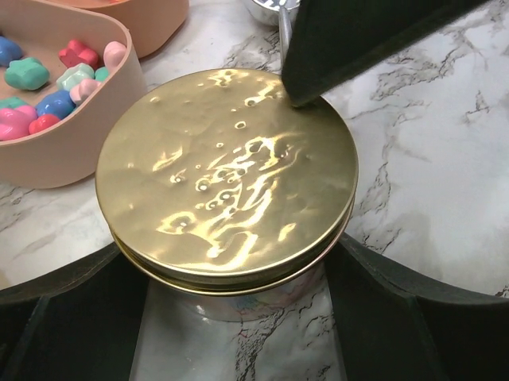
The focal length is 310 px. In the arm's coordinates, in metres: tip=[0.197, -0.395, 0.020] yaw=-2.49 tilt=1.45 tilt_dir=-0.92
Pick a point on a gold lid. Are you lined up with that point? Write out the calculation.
Gold lid: at (223, 182)
Spot straight below the gripper: (243, 233)
Error right in the picture ≈ -0.004 m
Error up in the picture ≈ -0.012 m (measured parallel to the ground, though from here the point appears above the landing spot)
Picture right, in the arm's axes = (cos(yaw), sin(yaw)) = (cos(-2.49), sin(-2.49)) = (-0.795, -0.606)
Picture up, in the arm's axes = (-sin(yaw), cos(yaw)) = (0.606, -0.795)
Move = error right × picture right + error up × picture up = -0.004 × (-0.795, -0.606) + (-0.012) × (0.606, -0.795) = (-0.004, 0.012) m
New position = tip + move = (0.197, -0.395) + (-0.004, 0.012) = (0.193, -0.383) m
Distance to move = √((-0.004)² + 0.012²) = 0.013 m
Lined up (within 0.02 m)? 0.013 < 0.02, so yes
